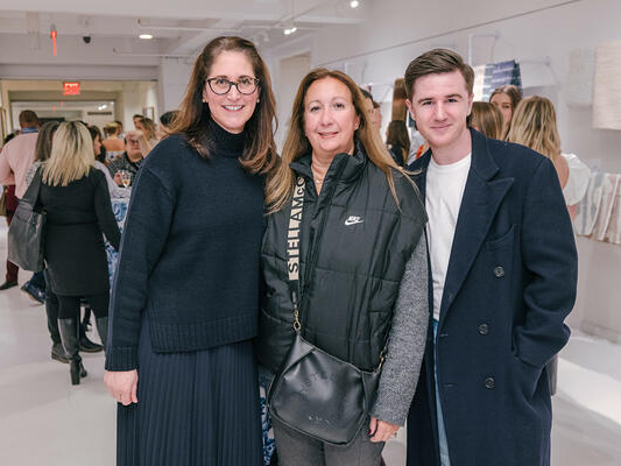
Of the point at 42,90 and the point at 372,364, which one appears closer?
the point at 372,364

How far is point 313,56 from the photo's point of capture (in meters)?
9.50

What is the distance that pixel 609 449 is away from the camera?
9.58 ft

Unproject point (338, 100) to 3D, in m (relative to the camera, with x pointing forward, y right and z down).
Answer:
(1.64, 0.08, -0.37)

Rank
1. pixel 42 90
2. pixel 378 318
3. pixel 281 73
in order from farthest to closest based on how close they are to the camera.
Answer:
pixel 42 90 → pixel 281 73 → pixel 378 318

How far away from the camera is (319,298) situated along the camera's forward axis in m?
1.57

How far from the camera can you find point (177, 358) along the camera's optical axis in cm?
166

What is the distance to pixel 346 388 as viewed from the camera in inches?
61.0

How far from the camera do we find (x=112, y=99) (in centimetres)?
1966

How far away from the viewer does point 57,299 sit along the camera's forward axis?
397 centimetres

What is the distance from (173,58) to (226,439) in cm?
1230

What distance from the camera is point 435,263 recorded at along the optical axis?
1.69 meters

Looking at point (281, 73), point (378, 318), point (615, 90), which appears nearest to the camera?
point (378, 318)

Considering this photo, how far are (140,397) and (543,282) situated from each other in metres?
1.16

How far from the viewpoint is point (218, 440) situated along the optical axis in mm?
1725

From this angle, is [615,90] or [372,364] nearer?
[372,364]

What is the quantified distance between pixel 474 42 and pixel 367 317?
4787 millimetres

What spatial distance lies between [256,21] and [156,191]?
726 centimetres

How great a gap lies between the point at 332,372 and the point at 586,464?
1901 mm

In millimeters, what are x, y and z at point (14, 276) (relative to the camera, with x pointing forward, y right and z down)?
(6622, -3320, 490)

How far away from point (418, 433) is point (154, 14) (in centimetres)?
651

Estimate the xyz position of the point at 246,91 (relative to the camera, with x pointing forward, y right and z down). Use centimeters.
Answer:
(171, -19, -41)

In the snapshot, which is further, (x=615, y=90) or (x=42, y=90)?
(x=42, y=90)
